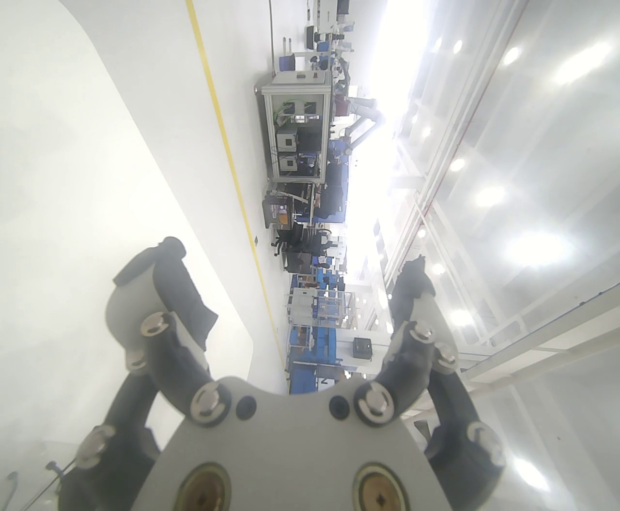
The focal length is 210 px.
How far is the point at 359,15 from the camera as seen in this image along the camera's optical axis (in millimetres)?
4023

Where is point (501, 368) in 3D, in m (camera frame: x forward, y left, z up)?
(4.059, -3.807, -2.158)

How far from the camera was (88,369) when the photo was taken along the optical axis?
24.7 cm

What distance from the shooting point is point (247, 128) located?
239.6 centimetres

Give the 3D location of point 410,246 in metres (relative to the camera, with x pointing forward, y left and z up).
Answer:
(6.069, -3.141, 0.199)

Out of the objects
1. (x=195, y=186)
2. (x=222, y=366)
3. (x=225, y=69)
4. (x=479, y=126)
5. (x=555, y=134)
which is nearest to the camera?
(x=222, y=366)

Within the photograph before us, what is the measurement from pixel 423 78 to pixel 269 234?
5125 millimetres

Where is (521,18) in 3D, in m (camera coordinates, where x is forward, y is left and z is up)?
(3.662, -3.783, 3.993)

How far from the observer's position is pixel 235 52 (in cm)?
204.0

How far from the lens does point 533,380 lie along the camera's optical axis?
3.773 metres

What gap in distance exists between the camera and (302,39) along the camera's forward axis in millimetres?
4320

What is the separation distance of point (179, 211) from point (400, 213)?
263.43 inches

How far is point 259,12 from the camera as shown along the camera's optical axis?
8.453ft

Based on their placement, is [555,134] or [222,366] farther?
[555,134]

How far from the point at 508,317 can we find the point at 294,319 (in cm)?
424.1

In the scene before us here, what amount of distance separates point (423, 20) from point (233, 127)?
197.95 inches

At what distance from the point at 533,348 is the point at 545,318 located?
54.9 centimetres

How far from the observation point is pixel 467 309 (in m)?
4.611

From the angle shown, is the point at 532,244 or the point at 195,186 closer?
the point at 195,186

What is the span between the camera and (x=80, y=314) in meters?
0.237

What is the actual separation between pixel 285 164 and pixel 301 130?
0.494 m

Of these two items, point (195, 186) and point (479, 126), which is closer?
point (195, 186)

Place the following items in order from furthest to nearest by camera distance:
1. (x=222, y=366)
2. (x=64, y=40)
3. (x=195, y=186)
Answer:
(x=195, y=186) > (x=222, y=366) > (x=64, y=40)
